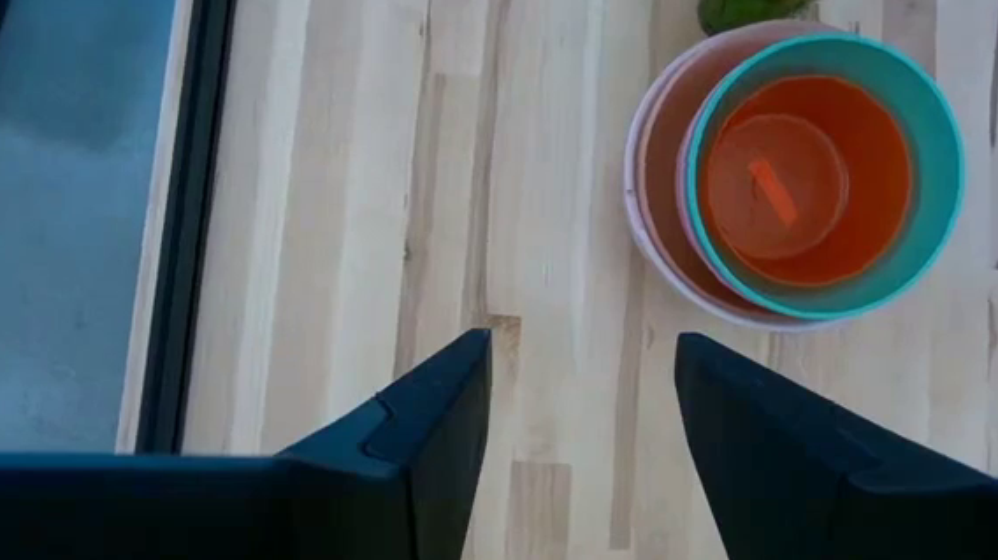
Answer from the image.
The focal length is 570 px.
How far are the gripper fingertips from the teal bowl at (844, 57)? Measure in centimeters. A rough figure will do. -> 29 centimeters
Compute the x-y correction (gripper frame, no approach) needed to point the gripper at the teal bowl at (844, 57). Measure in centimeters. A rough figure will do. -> 16 centimeters right, then 5 centimeters up
